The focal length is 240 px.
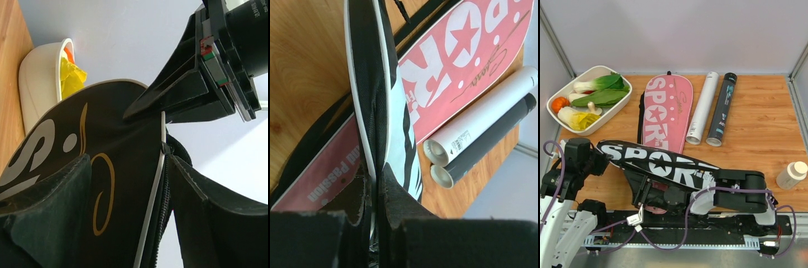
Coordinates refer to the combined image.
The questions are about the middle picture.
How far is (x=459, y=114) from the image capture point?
55.5 cm

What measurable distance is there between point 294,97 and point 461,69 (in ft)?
0.986

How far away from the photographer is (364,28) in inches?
4.87

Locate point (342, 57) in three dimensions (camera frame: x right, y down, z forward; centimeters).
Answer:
(-7.8, -9.6, 29.9)

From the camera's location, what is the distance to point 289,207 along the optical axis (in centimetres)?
29.4

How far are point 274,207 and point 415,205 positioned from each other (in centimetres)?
26.9

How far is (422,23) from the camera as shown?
1.223 ft

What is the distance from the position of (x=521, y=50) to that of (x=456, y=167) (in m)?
0.381

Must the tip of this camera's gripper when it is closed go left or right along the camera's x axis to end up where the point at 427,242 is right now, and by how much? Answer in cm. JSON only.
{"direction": "right", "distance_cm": 2.1}

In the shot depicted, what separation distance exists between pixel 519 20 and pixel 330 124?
466 mm

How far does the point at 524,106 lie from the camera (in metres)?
0.700

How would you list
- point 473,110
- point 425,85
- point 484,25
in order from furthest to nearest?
point 473,110 → point 484,25 → point 425,85

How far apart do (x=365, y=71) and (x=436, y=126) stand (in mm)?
375

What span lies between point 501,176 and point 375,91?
3.277ft

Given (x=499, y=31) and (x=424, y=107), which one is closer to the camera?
(x=424, y=107)

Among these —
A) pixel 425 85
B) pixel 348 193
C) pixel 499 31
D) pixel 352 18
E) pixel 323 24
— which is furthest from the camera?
pixel 499 31

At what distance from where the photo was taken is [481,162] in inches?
31.86

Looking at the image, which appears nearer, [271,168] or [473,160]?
[271,168]

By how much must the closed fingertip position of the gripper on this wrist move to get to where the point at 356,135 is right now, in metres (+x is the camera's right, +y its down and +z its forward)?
(-0.050, -0.016, 0.189)

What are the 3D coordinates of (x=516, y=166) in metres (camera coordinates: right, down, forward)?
(0.449, 0.130, 1.026)

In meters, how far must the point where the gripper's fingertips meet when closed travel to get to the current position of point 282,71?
0.177

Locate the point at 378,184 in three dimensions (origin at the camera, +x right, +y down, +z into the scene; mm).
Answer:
(-11, 22, 103)

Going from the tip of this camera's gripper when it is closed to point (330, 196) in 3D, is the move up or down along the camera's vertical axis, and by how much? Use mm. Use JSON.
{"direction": "down", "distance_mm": 70}

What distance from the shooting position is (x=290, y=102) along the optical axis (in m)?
0.270

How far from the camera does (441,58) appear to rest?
1.350 feet

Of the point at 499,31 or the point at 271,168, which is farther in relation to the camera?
the point at 499,31

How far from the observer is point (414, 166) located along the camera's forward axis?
195 millimetres
